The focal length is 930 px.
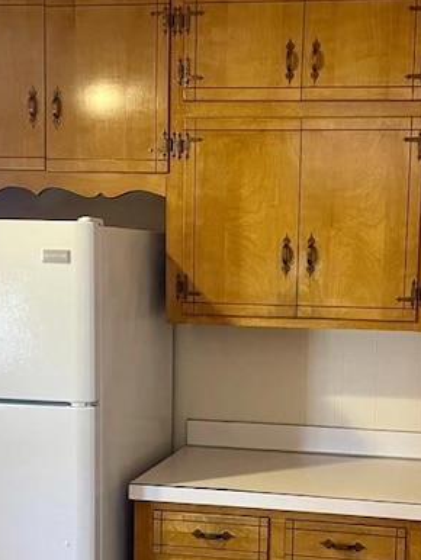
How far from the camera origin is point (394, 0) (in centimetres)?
277

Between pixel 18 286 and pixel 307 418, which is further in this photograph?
pixel 307 418

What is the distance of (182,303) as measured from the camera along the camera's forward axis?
2.93 m

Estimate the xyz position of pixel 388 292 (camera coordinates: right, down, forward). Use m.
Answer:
(0.53, 0.04, 2.77)

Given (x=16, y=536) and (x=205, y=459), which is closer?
(x=16, y=536)

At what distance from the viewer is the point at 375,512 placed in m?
2.51

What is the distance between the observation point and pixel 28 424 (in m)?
2.56

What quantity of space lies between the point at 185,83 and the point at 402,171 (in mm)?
719

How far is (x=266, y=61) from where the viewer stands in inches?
113

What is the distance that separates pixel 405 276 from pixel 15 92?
1355 mm

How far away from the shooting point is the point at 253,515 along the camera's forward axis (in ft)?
8.60

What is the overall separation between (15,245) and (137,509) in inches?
32.9

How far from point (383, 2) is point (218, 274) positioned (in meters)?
0.93

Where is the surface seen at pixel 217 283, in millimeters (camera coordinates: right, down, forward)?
(22, 14, 2902)

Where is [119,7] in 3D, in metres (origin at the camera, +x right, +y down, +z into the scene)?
(-0.27, -0.82, 2.97)

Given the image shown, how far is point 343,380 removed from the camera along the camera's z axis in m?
3.12

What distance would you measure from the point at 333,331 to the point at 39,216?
3.67 ft

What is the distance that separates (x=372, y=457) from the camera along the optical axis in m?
3.06

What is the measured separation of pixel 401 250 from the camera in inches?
109

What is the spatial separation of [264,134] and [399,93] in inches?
16.5
